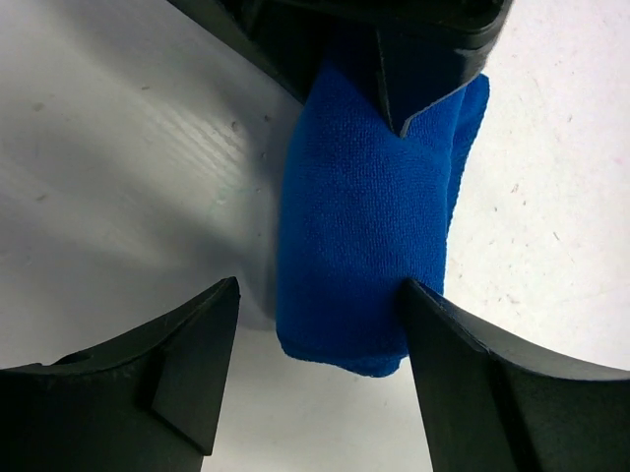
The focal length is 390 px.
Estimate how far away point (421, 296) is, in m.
0.123
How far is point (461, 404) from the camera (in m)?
0.087
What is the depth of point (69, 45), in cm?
13.5
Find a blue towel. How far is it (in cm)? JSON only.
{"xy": [370, 194], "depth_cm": 13.9}
